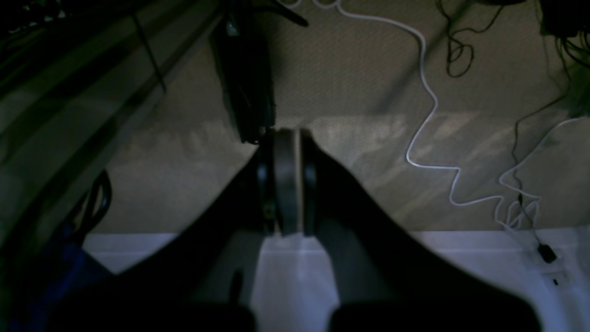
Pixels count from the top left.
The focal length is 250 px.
pixel (421,43) distance from viewpoint ... 63 cm.
camera proximity pixel (516,109) vs pixel (549,181) ... Pixel (516,109).
camera range to pixel (503,199) ... 105 cm.
lens-to-pixel (381,185) distance ... 98 cm.
pixel (519,187) depth estimate ... 101 cm.
